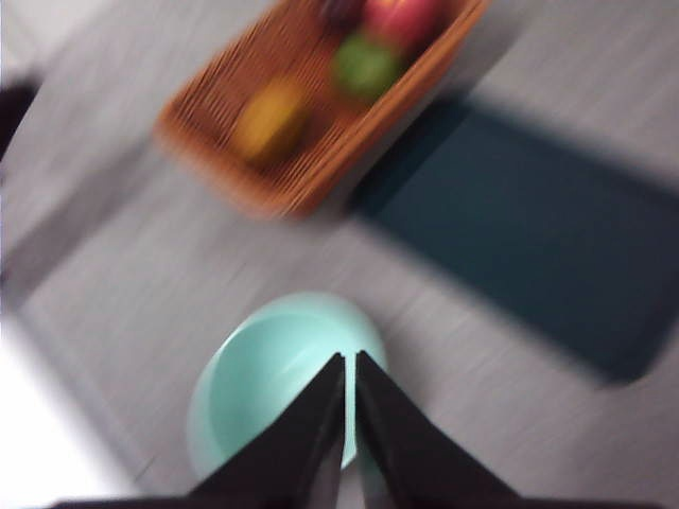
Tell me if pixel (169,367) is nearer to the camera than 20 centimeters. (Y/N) N.
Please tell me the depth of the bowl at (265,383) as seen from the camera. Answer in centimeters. 36.1
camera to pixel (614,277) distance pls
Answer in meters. 0.356
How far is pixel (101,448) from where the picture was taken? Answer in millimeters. 371
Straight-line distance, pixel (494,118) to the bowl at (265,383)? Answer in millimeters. 318
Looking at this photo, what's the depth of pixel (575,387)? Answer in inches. 12.8
